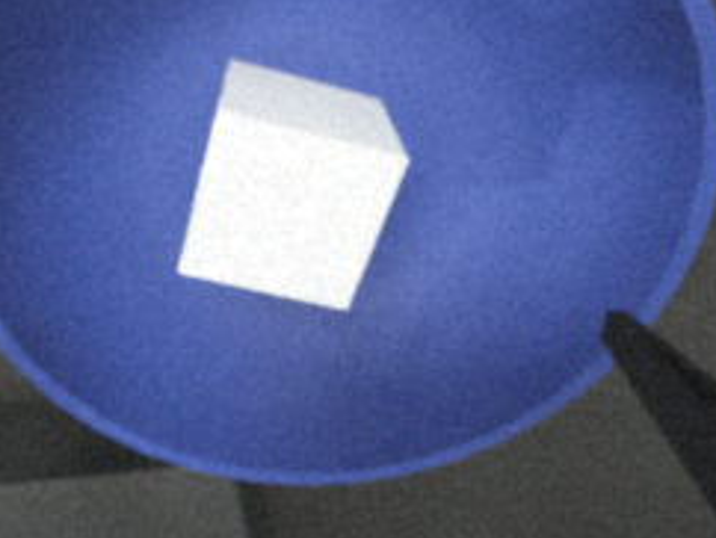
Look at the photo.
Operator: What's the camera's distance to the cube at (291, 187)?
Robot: Approx. 8.1 centimetres.
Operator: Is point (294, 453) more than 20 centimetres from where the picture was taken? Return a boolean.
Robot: False
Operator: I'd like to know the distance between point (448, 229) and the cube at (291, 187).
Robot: Approx. 4.5 centimetres.
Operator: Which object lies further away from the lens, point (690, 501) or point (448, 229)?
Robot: Point (690, 501).
